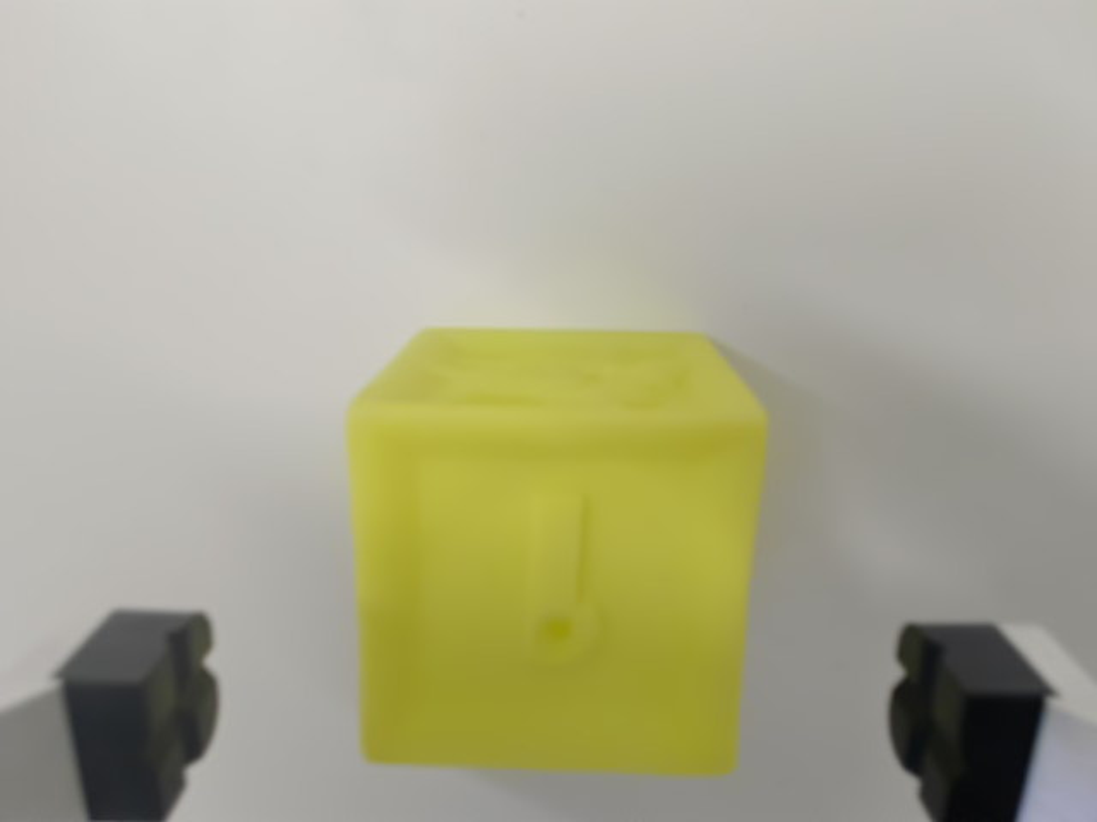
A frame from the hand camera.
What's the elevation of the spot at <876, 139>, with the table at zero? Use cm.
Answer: 0.0 centimetres
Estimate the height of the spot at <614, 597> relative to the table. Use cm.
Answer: 5.2 centimetres
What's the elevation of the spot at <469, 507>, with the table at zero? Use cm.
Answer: 5.2 centimetres
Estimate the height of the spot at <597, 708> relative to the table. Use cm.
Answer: 5.2 centimetres
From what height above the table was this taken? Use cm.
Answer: 15.5 centimetres
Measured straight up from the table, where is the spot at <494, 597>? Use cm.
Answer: 5.2 centimetres
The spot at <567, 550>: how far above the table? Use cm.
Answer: 5.2 centimetres
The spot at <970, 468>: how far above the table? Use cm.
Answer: 0.0 centimetres
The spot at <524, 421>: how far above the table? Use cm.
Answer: 5.1 centimetres
